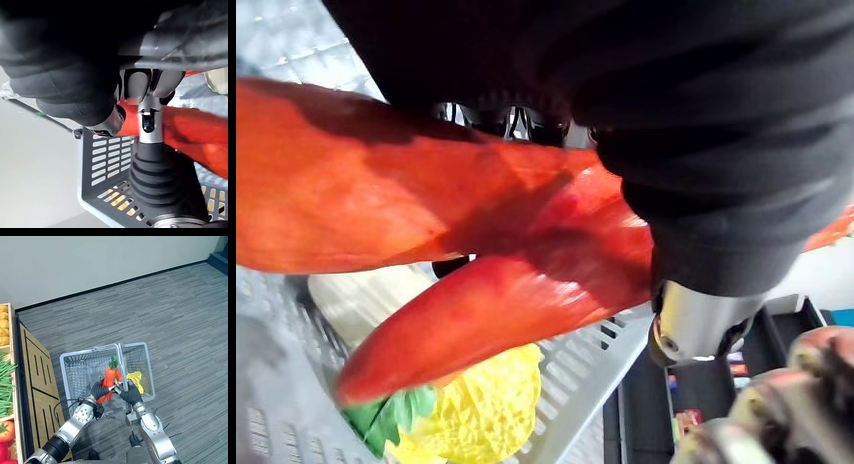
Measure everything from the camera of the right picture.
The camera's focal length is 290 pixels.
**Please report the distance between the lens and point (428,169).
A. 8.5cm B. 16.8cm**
A. 8.5cm

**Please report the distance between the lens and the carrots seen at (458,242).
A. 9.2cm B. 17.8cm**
A. 9.2cm

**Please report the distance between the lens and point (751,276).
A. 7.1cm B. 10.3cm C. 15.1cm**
A. 7.1cm

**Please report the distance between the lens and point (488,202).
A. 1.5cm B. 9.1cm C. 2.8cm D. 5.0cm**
B. 9.1cm

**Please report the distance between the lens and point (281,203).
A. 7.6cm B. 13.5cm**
A. 7.6cm

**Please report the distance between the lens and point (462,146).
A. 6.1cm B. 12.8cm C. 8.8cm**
C. 8.8cm

